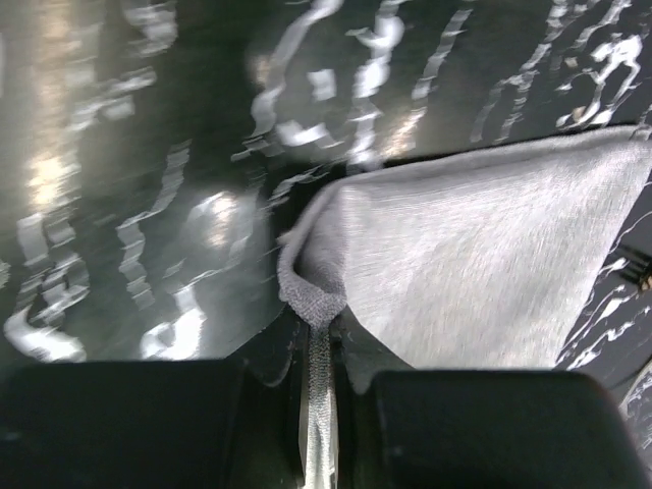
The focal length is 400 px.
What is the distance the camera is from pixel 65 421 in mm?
30

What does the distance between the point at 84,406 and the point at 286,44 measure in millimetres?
138

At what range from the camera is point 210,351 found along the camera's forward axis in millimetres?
212

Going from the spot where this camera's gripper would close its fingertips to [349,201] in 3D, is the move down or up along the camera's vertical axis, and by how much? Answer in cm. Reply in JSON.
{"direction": "up", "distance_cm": 3.9}

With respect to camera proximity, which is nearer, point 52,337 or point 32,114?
point 32,114

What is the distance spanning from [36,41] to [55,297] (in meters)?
0.10

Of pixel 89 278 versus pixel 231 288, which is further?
pixel 231 288

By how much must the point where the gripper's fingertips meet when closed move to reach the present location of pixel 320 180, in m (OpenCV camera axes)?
(-0.001, -0.049, 0.024)

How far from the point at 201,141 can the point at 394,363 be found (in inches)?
4.41

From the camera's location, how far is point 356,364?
0.266 ft

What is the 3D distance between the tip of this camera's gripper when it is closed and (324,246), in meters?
0.02

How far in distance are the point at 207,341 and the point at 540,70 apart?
0.20 meters

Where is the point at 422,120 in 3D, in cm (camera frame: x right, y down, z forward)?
(4.1, -5.5, 17.0)

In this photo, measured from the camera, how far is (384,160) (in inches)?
6.94

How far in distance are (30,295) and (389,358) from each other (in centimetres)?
16.1

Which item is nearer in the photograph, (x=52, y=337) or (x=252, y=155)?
(x=252, y=155)

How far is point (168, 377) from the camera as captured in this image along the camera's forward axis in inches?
1.29

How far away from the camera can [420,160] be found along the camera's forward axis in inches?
7.14

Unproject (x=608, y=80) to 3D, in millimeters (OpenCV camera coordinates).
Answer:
(132, -79, 185)

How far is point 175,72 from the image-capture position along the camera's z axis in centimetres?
13.5

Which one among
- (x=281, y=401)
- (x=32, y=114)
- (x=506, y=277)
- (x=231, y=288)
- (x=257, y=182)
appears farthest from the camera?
(x=506, y=277)

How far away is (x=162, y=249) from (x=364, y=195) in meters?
0.09

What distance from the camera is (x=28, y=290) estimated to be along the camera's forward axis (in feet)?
0.54

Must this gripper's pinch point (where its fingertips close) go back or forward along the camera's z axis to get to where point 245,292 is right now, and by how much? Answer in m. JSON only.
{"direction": "forward", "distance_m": 0.047}

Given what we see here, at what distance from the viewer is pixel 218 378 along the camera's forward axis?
38 millimetres

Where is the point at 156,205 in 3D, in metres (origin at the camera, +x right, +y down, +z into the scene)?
(-0.069, -0.017, 0.159)

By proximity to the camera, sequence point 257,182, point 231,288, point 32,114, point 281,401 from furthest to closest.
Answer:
point 231,288
point 257,182
point 32,114
point 281,401
